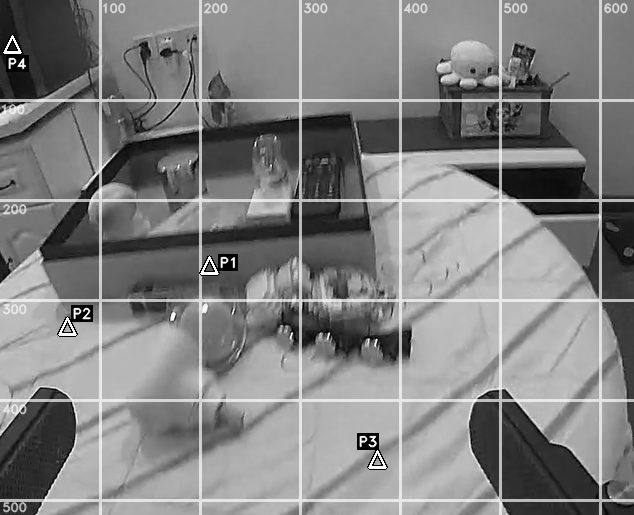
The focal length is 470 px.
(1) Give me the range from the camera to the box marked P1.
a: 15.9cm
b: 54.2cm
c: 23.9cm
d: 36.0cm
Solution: d: 36.0cm
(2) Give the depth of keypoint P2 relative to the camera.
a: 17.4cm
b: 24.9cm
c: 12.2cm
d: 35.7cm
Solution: d: 35.7cm
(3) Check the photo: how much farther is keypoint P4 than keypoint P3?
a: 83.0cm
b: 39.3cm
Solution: a: 83.0cm
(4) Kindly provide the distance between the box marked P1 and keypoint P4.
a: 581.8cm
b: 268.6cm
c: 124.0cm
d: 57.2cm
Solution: c: 124.0cm
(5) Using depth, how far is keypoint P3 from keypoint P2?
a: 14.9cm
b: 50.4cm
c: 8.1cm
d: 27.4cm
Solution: d: 27.4cm
